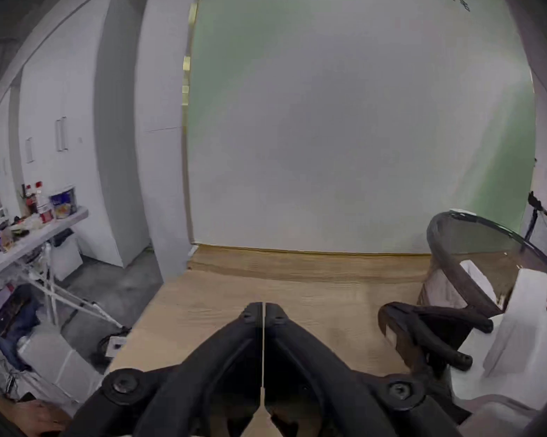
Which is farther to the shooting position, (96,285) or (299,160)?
(96,285)

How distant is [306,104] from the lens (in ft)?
0.999

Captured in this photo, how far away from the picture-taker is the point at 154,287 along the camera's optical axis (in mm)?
1212

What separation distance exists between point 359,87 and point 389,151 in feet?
0.429

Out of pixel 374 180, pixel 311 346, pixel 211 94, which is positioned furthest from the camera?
pixel 374 180

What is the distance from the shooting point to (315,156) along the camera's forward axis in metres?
0.340

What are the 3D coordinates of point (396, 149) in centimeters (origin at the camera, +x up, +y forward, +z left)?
(13.2, 32.3, -23.8)

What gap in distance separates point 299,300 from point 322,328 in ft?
0.204

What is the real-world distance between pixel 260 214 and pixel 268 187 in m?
0.058

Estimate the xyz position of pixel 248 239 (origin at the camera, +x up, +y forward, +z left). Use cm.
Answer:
(-4.4, 41.2, 5.2)

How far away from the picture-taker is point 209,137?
1.092 feet

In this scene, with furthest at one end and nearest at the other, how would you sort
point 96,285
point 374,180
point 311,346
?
point 96,285
point 374,180
point 311,346

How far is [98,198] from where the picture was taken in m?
1.046

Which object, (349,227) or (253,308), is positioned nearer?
(253,308)

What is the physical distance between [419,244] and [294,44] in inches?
19.91

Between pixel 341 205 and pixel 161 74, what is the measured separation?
0.933 m

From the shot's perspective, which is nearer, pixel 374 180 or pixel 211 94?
pixel 211 94

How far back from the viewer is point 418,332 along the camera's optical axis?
10.1 centimetres

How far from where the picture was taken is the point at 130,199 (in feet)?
4.207

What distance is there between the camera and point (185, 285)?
307mm

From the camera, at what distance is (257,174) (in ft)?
1.176

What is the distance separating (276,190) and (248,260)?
148 millimetres

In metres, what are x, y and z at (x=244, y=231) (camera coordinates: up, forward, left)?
(-0.028, 0.406, 0.060)
